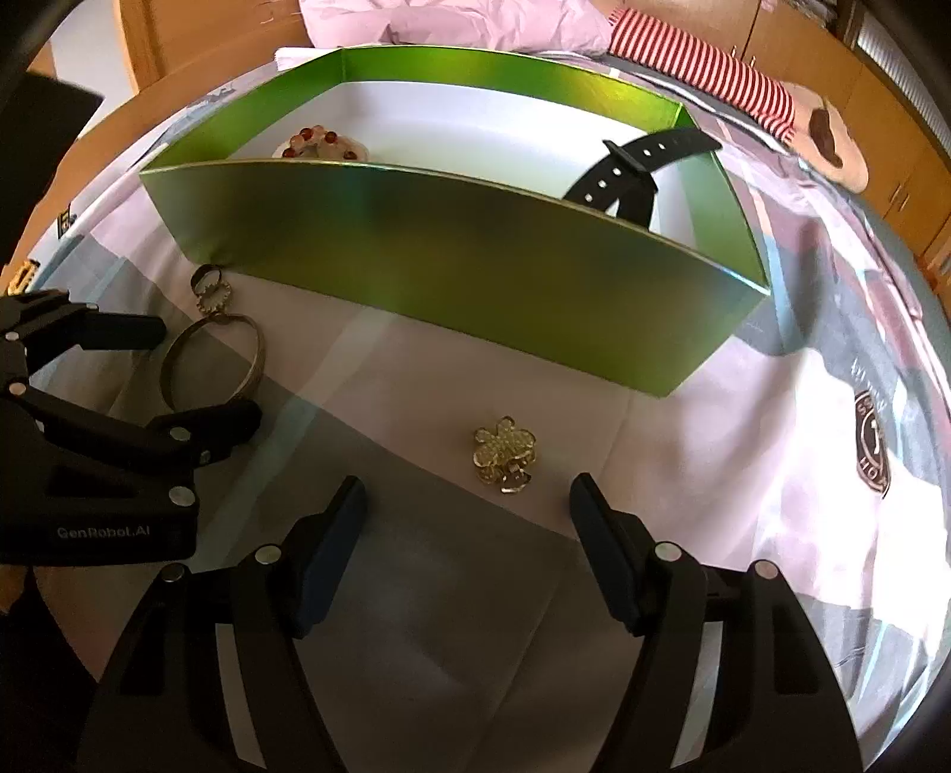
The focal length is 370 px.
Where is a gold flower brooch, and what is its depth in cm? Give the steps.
Pixel: (506, 451)
Edge pixels: (502, 493), (506, 416)
Span in the image = sqrt((506 - 502)**2 + (493 - 416)**2) = 77 px
Actual span ~ 2.7 cm
Distance = focal length * actual span / span in the image = 370 * 2.7 / 77 = 13.0 cm
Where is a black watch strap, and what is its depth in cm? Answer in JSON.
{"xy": [642, 163], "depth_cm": 9.1}
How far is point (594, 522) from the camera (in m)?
0.094
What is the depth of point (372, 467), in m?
0.123
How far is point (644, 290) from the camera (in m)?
0.097
